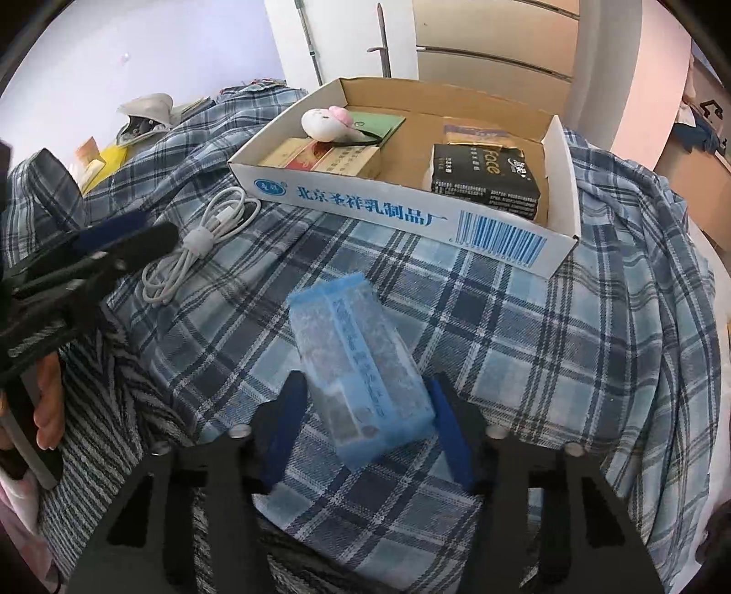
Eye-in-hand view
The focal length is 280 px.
**Question:** From this vantage point, how far off is the spot at (231, 171) (cm)?
**Answer:** 18.5

**Question:** Find the depth of the spot at (401, 511). (Unit: cm)
**Answer:** 9.7

**Question:** Which is nearest the camera out of the spot at (494, 300) and the spot at (458, 458)?
**Answer:** spot at (458, 458)

